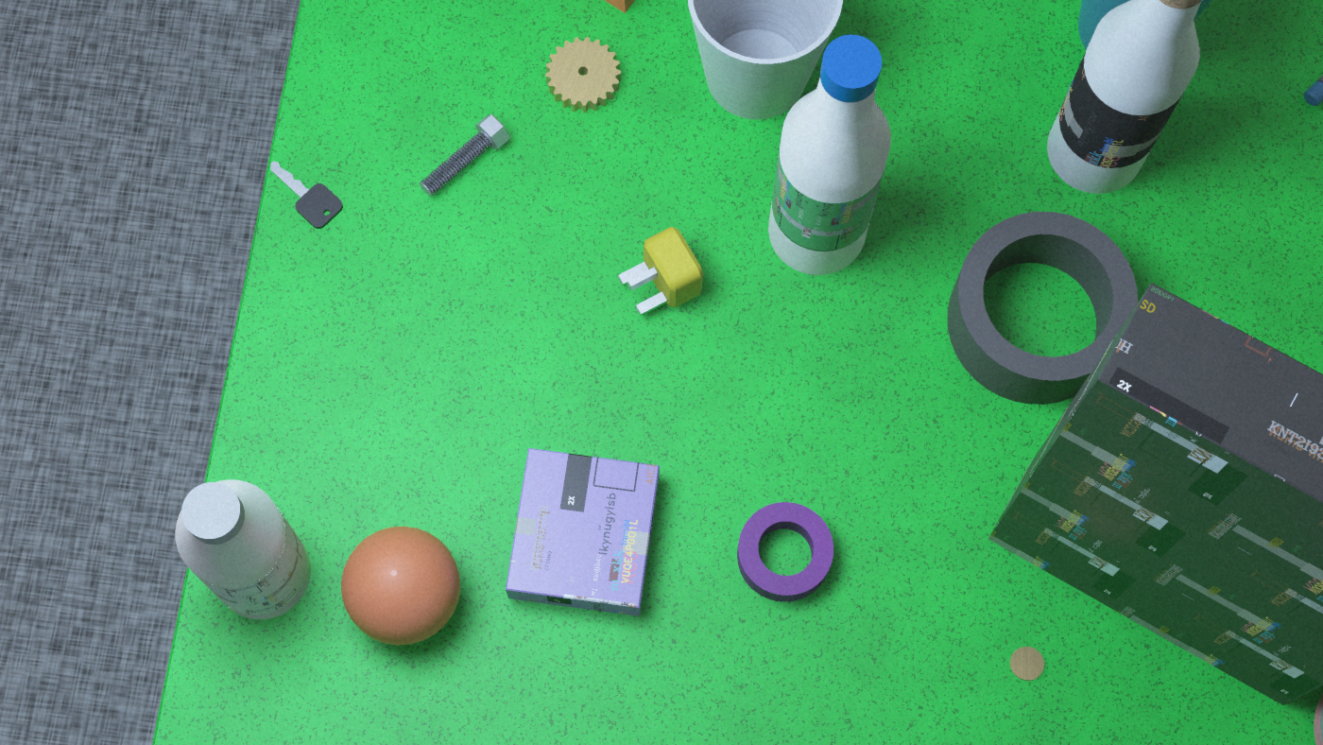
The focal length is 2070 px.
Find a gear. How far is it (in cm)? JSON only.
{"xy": [587, 64], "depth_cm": 129.2}
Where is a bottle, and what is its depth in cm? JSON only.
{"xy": [831, 163], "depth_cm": 111.6}
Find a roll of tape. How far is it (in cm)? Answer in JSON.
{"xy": [1061, 252], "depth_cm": 124.1}
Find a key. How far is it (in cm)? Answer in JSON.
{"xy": [311, 199], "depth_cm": 127.2}
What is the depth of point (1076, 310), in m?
1.256
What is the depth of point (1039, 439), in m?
1.231
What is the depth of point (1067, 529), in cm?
111.9
